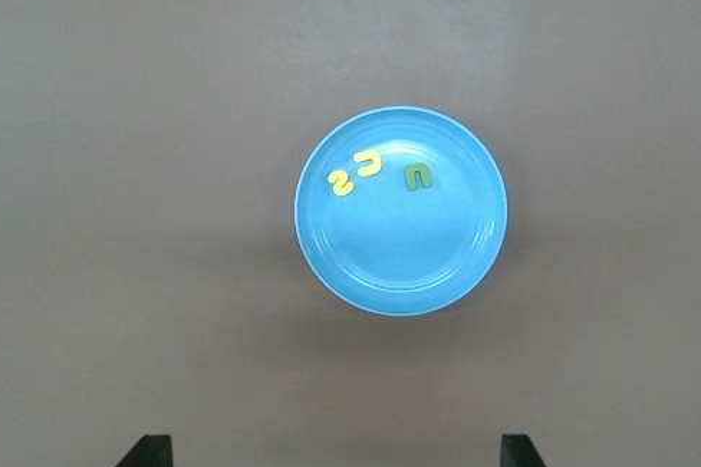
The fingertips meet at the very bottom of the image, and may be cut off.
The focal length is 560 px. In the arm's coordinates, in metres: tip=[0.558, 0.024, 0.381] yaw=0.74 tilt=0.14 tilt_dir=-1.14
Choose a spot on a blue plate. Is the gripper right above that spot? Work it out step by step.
Blue plate: at (400, 193)
Spot straight below the gripper: (379, 213)
Error right in the picture ≈ 0.019 m
Error up in the picture ≈ 0.019 m
Picture right, in the arm's axes = (cos(yaw), sin(yaw)) = (cos(0.74), sin(0.74)) = (0.738, 0.674)
Picture up, in the arm's axes = (-sin(yaw), cos(yaw)) = (-0.674, 0.738)
Move = error right · picture right + error up · picture up = 0.019 · (0.738, 0.674) + 0.019 · (-0.674, 0.738) = (0.001, 0.027) m
Target = tip + move = (0.558, 0.024) + (0.001, 0.027) = (0.559, 0.051) m
Distance to move = √(0.001² + 0.027²) = 0.027 m
Lined up (within 0.02 m)? 0.027 ≥ 0.02, so no
